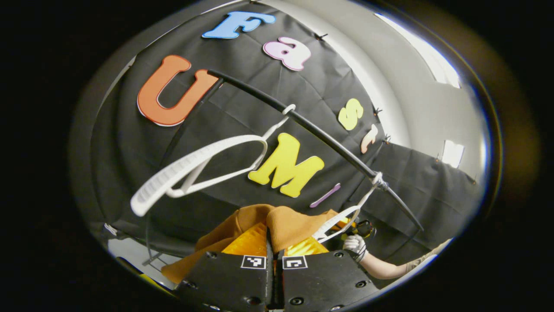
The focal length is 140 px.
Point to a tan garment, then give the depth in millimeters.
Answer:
(285, 223), 113 millimeters

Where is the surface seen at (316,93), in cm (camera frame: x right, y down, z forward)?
(19.2, -35.3, 57.3)

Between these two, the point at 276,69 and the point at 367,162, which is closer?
the point at 276,69

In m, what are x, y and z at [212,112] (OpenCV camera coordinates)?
(-0.223, -0.186, 0.423)

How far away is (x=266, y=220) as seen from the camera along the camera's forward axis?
122 millimetres

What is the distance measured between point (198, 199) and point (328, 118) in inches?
30.08

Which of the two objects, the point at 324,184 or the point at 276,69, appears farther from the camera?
the point at 324,184

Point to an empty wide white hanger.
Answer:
[190,167]

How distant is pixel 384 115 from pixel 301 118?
1197 mm

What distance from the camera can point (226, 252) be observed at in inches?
2.83

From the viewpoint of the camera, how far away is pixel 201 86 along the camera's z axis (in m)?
0.364

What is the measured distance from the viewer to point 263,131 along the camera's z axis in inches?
20.75

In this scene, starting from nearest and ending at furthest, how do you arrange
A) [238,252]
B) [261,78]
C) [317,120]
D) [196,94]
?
[238,252]
[196,94]
[261,78]
[317,120]

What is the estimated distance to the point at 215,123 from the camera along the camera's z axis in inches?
17.38

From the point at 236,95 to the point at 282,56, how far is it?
29.2 cm

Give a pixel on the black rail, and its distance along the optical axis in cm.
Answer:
(329, 141), 22.5 cm

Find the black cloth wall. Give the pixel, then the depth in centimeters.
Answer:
(242,104), 46.0 centimeters

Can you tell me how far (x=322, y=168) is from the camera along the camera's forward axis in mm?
749

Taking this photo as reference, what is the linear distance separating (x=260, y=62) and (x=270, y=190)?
0.645 meters

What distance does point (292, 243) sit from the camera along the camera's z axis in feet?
0.288

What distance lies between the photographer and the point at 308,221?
12.1 centimetres
